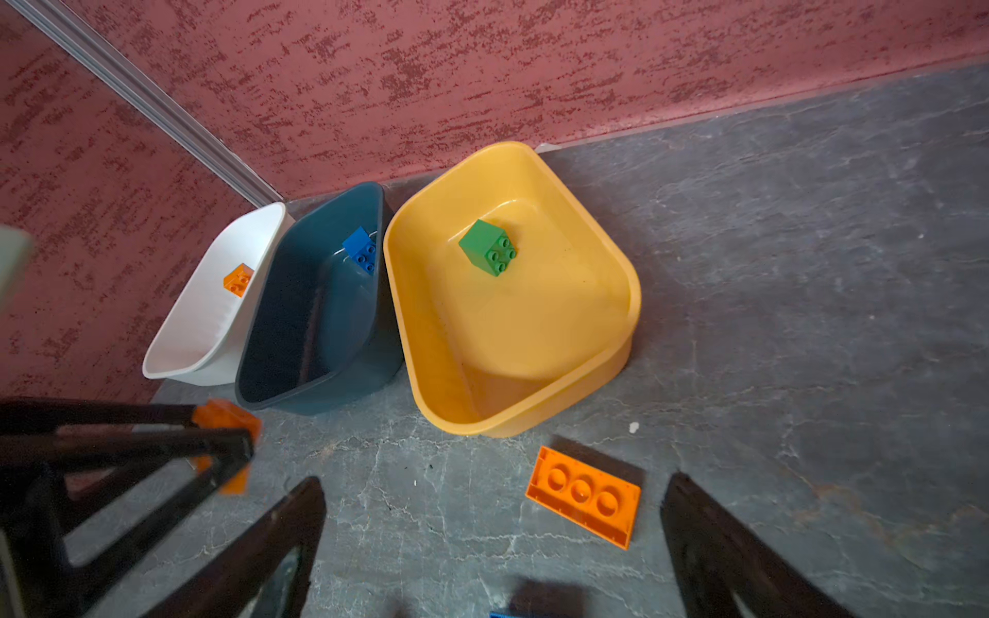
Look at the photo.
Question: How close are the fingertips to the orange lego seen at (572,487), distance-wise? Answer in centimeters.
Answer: 14.8 centimeters.

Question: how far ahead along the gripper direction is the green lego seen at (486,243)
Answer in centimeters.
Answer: 24.7 centimeters.

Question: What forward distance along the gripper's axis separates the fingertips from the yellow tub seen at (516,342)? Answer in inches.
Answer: 7.3 inches.

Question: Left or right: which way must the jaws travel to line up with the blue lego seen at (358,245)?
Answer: Left.

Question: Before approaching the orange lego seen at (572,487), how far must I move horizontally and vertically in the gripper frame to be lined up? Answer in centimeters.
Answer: 5.5 centimeters to the right, then 11.0 centimeters down.

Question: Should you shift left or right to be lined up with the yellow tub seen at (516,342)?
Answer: Right.

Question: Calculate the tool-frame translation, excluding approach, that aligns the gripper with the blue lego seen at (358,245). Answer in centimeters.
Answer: 15.0 centimeters to the left, then 4.5 centimeters down.

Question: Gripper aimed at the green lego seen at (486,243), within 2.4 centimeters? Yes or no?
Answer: Yes.

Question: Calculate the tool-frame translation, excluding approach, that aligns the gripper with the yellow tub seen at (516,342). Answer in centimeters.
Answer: 2.7 centimeters to the right, then 7.5 centimeters down.

